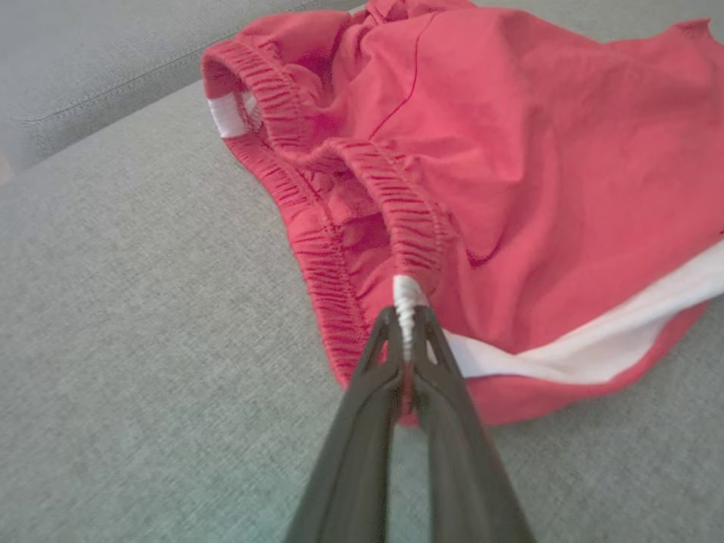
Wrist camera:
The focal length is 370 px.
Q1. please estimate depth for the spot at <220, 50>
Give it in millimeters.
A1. 164

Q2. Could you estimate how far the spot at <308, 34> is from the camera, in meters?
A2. 0.192

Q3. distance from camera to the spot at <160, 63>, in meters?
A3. 0.445

